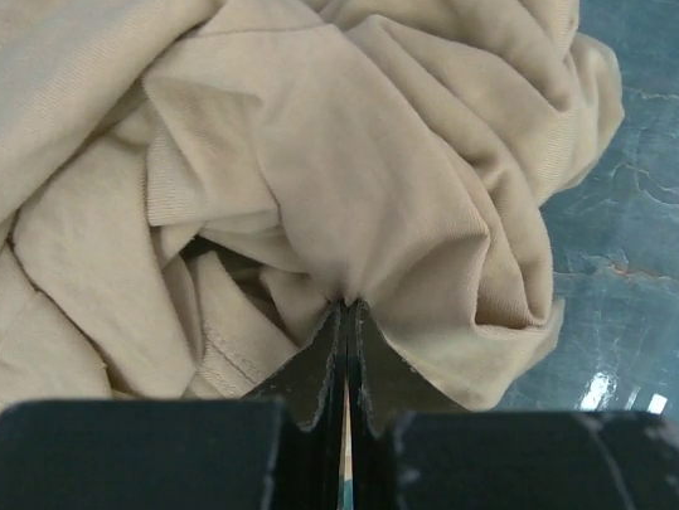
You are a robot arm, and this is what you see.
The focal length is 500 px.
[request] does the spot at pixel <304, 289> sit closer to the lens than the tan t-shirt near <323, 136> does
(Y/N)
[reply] N.
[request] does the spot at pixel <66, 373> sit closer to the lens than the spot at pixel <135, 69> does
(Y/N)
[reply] N.
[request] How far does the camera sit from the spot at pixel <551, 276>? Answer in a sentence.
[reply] It's about 13.4 cm away.
